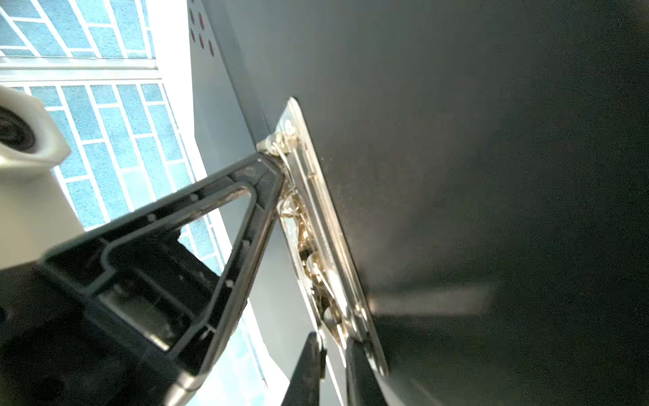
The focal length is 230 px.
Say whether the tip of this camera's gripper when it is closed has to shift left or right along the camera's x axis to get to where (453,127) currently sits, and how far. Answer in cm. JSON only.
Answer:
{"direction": "right", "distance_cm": 2.4}

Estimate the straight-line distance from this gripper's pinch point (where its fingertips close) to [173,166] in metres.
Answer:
0.573

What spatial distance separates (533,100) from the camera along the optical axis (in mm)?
33

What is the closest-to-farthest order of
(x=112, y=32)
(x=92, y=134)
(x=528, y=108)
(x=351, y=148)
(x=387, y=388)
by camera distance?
(x=528, y=108)
(x=351, y=148)
(x=387, y=388)
(x=112, y=32)
(x=92, y=134)

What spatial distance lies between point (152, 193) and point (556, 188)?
24.57 inches

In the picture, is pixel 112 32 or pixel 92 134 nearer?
pixel 112 32

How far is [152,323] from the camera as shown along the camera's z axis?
79 millimetres

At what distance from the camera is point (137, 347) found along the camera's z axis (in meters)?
0.074

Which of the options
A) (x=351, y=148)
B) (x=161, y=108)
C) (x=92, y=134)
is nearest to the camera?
(x=351, y=148)

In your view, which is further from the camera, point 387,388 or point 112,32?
point 112,32

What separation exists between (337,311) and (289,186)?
2.21 inches

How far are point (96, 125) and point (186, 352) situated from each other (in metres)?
0.600

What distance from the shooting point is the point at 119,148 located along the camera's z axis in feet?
1.544

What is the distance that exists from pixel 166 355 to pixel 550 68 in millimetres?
115

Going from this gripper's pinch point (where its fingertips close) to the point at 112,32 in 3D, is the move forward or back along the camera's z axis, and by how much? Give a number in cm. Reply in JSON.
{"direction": "forward", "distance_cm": 31.2}

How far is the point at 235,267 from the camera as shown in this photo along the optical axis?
0.289 ft

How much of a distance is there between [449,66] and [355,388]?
77 millimetres

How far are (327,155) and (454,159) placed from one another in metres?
0.042

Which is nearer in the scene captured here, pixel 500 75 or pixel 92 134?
pixel 500 75

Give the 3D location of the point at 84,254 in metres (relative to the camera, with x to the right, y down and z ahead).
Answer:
(-0.085, 0.014, 0.078)

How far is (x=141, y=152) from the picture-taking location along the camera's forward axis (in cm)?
48.9

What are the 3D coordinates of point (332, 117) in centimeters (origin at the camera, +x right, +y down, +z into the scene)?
(0.1, -2.6, 6.6)

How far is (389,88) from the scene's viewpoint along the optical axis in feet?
0.158

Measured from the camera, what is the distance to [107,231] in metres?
0.081

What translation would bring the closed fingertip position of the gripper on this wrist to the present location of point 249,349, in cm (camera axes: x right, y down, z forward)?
(-20.1, 27.2, 47.4)

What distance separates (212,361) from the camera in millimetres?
82

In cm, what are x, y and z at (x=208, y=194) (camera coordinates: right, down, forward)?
(-4.9, -0.6, 9.2)
